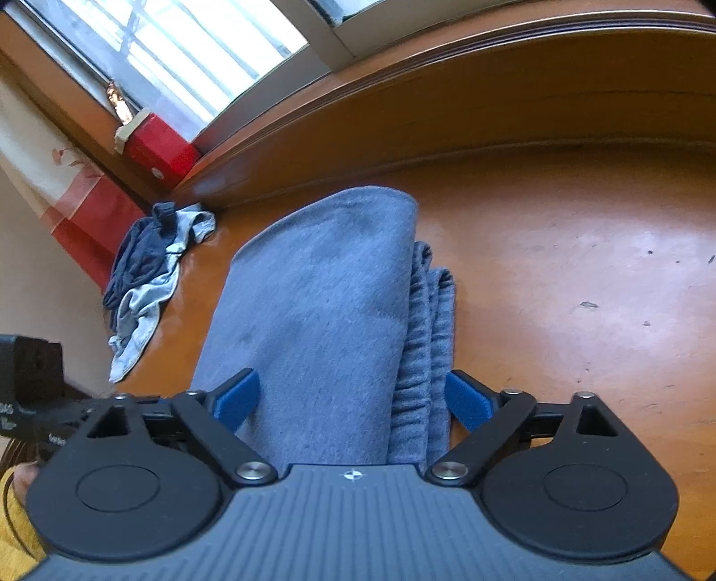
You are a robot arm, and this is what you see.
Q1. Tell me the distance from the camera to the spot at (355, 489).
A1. 2 inches

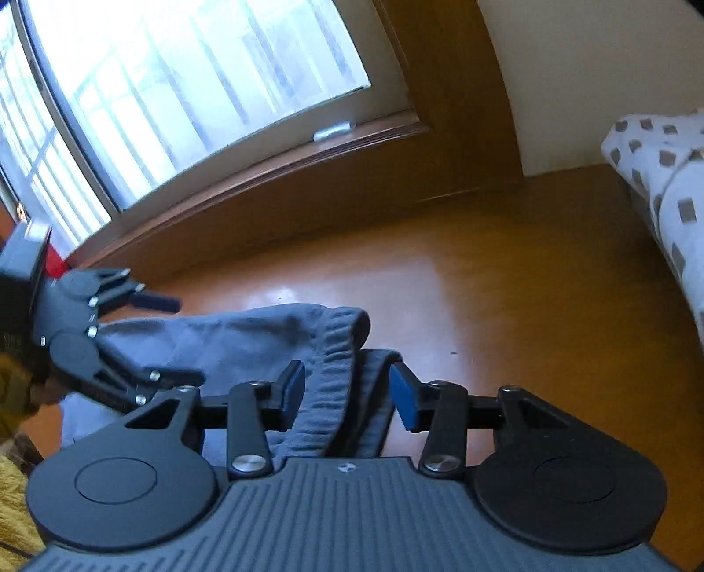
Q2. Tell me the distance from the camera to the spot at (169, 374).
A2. 7 inches

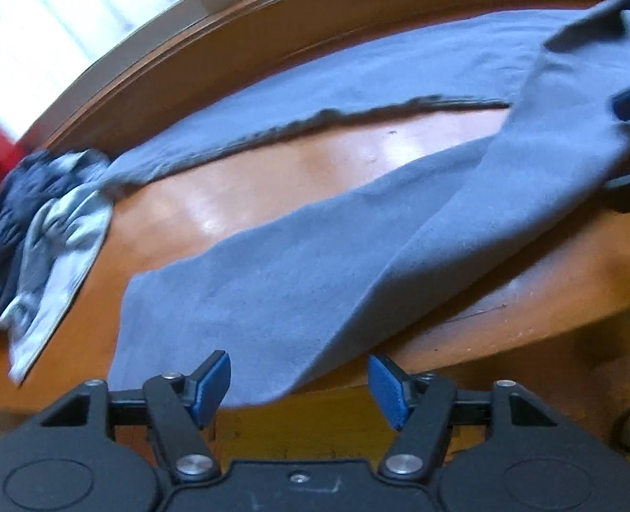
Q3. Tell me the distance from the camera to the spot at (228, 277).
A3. 8 inches

